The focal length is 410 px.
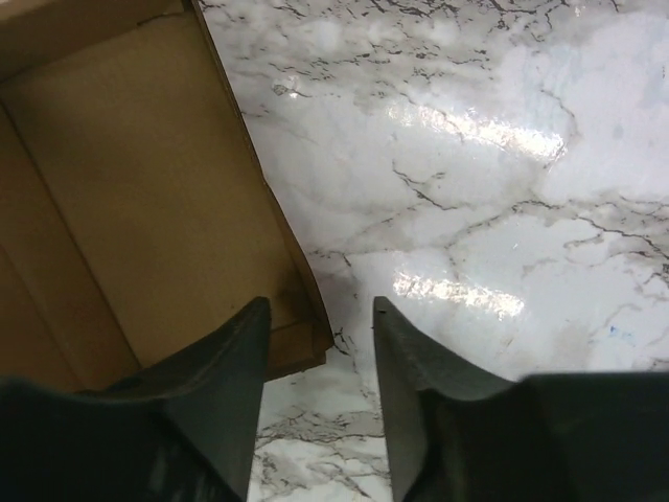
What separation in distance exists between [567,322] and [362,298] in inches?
3.45

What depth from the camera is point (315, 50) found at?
0.143 meters

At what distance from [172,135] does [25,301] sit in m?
0.072

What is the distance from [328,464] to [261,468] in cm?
3.1

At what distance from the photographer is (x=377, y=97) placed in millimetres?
148

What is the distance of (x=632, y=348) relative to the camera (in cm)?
17.6

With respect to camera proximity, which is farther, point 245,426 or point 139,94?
point 139,94

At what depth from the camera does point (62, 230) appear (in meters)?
0.153

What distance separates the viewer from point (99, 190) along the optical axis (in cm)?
15.3

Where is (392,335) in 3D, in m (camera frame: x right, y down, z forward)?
(0.014, 0.021, 0.104)

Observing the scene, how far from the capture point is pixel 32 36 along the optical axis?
12.5 cm

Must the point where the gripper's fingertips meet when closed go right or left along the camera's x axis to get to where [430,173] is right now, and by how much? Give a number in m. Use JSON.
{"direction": "right", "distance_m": 0.041}

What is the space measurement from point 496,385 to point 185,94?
0.136 m

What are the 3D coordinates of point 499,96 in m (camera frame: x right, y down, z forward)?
(0.059, -0.057, 0.148)

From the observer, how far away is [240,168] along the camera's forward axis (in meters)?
0.152

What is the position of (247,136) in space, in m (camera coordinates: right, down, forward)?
(-0.033, -0.043, 0.150)

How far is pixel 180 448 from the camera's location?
0.066m

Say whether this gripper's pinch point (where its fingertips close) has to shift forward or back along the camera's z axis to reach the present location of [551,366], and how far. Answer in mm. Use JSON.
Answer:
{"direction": "forward", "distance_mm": 28}

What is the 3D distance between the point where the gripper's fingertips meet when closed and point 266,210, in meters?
0.042

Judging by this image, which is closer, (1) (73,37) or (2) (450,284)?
(1) (73,37)

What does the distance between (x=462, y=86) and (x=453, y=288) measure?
0.077 metres

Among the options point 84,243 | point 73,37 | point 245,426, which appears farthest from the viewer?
point 84,243

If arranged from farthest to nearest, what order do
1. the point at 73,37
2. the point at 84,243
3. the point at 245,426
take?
the point at 84,243
the point at 73,37
the point at 245,426

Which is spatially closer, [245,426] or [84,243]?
[245,426]

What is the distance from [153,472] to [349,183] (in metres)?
0.117

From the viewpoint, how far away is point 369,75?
0.478ft

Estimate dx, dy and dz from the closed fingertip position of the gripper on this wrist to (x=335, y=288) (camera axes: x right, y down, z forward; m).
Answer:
(0.005, -0.006, 0.017)
